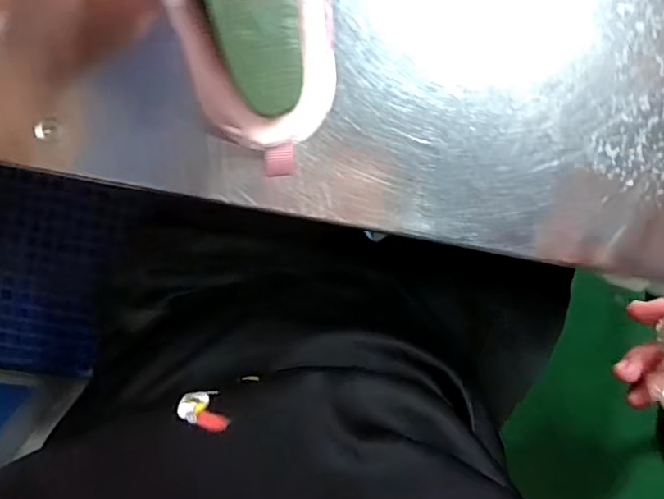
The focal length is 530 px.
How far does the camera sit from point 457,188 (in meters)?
0.335

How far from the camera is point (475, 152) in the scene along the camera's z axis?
0.329 meters

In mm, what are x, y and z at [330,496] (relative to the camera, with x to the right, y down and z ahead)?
(0, 117, 268)

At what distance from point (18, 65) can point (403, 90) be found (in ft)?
0.785

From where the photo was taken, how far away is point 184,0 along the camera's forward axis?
18.4 centimetres

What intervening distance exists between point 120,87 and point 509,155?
0.267 m

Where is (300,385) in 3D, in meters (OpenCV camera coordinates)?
(-0.017, 0.074, 0.303)

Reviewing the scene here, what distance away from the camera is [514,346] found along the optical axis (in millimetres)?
548

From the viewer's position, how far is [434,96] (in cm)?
31.9

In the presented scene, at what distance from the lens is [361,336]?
393 millimetres

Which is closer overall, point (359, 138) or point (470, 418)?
point (359, 138)

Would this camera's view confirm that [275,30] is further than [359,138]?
No

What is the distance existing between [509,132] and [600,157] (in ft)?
0.209

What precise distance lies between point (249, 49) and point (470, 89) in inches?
7.27

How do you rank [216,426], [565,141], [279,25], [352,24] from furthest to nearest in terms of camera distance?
[565,141] → [352,24] → [216,426] → [279,25]

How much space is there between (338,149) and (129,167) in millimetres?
159

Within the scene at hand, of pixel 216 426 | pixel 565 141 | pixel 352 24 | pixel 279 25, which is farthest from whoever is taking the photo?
pixel 565 141

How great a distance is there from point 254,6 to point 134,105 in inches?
8.85

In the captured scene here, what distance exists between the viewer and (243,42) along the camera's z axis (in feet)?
0.581

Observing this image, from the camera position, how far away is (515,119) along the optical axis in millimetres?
324

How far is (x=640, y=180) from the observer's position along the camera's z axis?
34.2 centimetres

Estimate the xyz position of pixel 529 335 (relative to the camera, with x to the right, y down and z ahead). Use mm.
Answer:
(206, 86, 557)

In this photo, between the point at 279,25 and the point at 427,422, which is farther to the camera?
the point at 427,422
